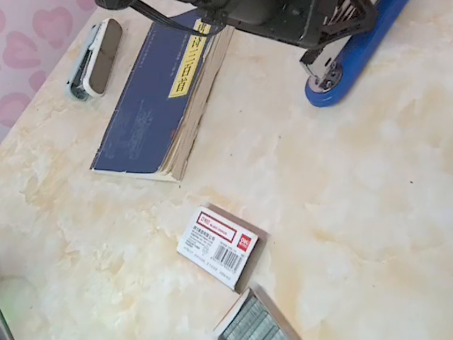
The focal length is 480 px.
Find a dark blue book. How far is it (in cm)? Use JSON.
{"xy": [153, 127], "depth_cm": 47.5}
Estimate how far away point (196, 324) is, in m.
0.352
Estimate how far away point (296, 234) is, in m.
0.341
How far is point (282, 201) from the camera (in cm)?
36.1
